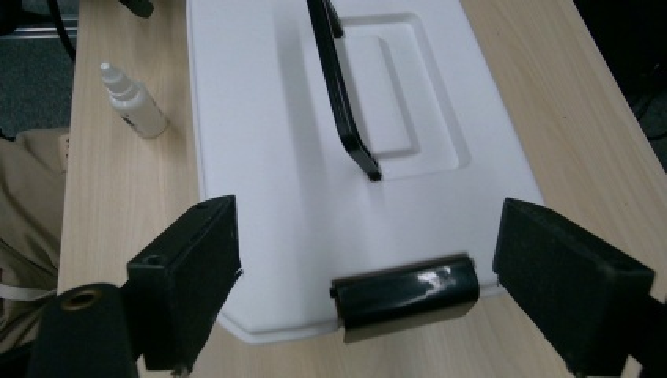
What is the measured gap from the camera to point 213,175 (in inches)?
6.66

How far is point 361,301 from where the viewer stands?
0.504ft

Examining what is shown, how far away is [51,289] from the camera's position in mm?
394

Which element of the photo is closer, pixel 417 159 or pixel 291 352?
pixel 417 159

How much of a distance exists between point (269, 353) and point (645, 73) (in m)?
1.539

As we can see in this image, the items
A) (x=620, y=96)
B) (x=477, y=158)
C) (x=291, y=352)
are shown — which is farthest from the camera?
(x=620, y=96)

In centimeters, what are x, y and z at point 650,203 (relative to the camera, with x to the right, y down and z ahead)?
(33.3, 1.6, 35.6)

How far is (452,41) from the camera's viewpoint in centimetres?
21.5

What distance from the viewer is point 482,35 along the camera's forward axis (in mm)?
410

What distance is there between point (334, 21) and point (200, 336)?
18.8cm

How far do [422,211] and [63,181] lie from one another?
0.413m

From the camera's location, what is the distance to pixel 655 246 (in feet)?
1.116

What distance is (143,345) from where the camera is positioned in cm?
6.6

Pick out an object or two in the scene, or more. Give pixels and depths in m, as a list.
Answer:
- black latch (406,295): 0.157 m

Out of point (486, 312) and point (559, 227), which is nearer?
point (559, 227)

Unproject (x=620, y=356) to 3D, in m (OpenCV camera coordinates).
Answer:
(0.056, 0.033, 0.066)

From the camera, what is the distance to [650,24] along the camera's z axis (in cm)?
103.9

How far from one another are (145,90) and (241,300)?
0.229m
